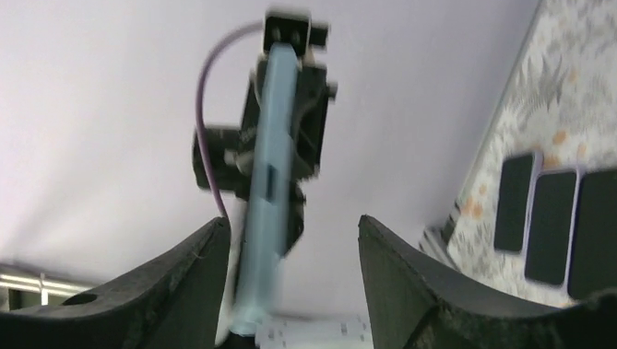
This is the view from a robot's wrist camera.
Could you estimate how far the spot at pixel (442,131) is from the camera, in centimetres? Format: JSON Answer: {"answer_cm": 79}
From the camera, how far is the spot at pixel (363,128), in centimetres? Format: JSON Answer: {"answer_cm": 78}
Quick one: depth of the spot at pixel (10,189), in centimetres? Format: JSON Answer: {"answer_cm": 79}
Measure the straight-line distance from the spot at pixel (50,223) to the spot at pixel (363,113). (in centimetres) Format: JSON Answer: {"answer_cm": 70}
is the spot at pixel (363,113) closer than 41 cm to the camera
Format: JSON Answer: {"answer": false}
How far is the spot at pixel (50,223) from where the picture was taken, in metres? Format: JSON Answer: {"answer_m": 0.83}
